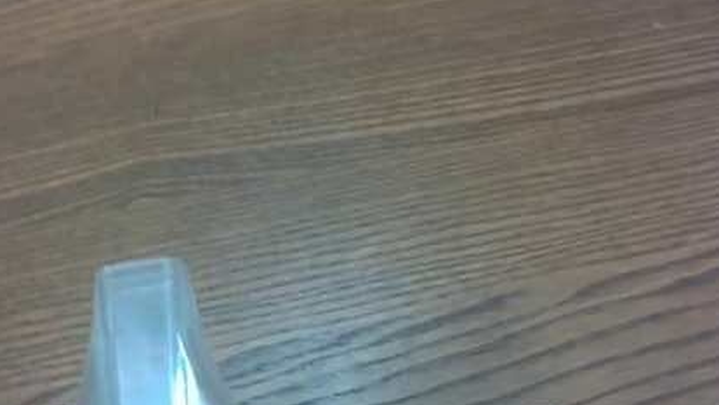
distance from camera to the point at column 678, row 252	27 cm
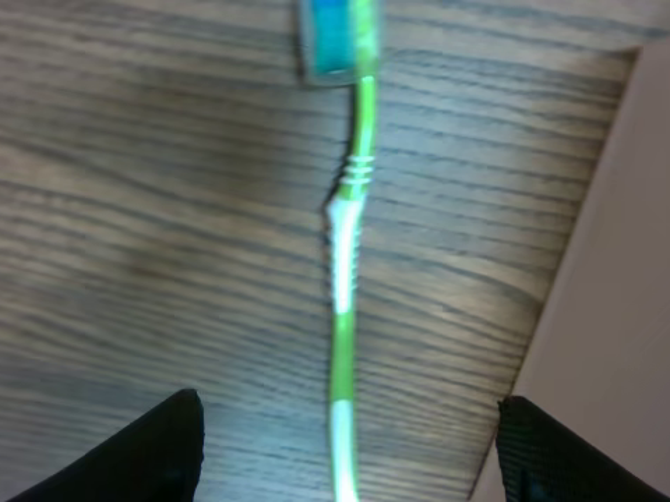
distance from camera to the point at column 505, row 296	16 cm
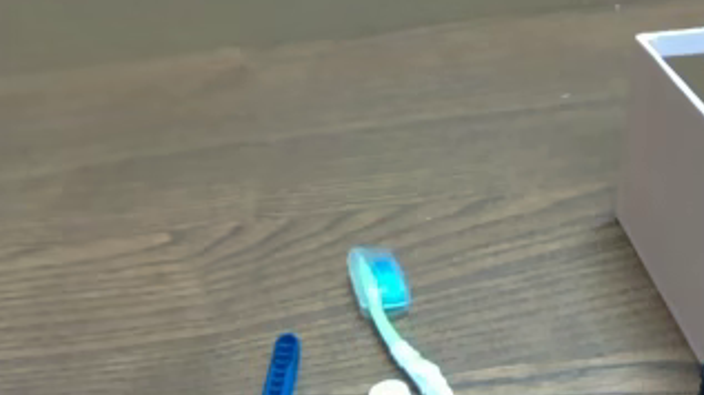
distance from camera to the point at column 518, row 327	33 cm
